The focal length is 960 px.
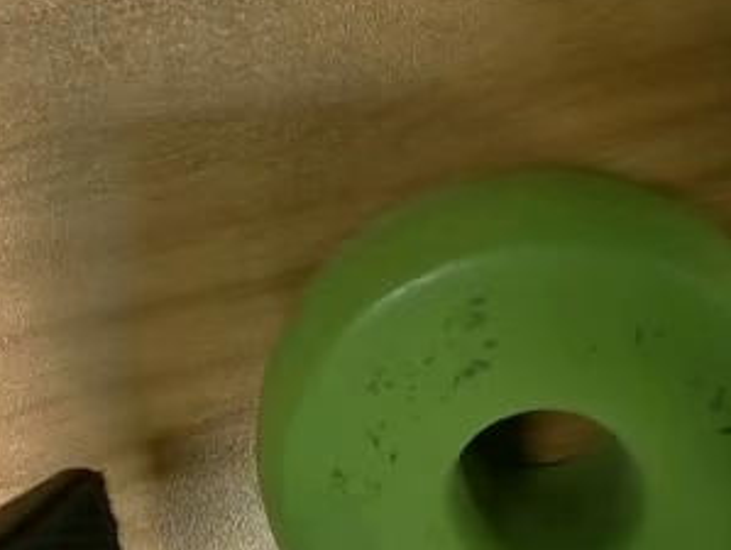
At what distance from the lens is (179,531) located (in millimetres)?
111

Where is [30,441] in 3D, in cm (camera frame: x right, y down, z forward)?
(-3.5, 1.7, 10.9)

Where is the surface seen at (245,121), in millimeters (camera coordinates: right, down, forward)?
(-11, -15, 93)

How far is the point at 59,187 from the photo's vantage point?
98 mm

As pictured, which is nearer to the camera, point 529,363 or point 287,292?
point 529,363

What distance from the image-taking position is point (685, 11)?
8.5 centimetres

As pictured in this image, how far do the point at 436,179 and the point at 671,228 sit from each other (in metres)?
0.02

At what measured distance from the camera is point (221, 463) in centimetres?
10.7

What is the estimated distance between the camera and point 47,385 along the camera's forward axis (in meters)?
0.11

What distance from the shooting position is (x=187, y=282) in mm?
100

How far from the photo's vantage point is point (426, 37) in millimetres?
88

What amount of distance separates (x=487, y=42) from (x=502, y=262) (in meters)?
0.02

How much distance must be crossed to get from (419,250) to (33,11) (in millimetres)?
44

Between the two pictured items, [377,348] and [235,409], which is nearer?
[377,348]

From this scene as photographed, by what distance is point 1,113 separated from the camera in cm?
9.6

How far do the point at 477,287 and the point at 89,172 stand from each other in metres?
0.04
